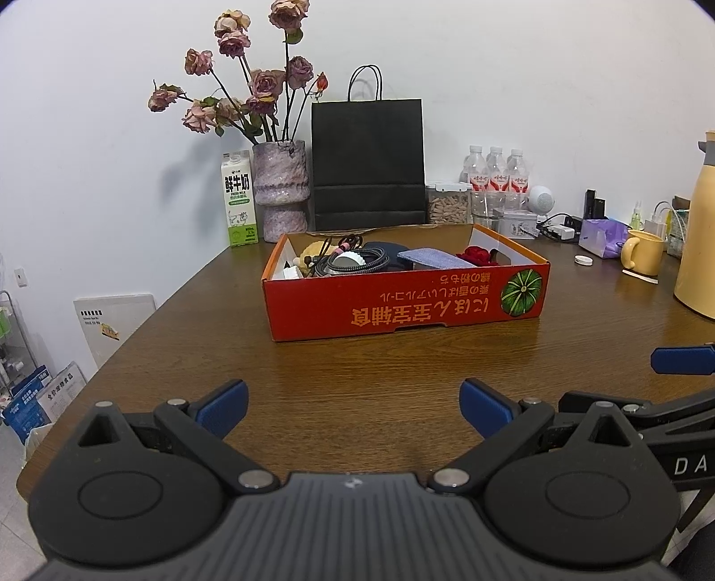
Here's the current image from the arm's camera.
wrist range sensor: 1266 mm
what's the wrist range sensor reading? 1266 mm
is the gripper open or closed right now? the gripper is open, with its blue-padded fingers spread apart.
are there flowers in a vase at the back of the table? yes, there's a vase of dusty pink flowers back there.
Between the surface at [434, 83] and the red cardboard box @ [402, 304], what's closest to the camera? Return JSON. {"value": "red cardboard box @ [402, 304]"}
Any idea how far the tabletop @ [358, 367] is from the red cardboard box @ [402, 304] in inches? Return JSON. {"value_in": 3.3}
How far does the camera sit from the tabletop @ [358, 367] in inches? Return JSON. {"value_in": 12.3}
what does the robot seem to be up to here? it looks like it's getting ready to pick something out of the red box or put something in it, though it hasn't started yet.
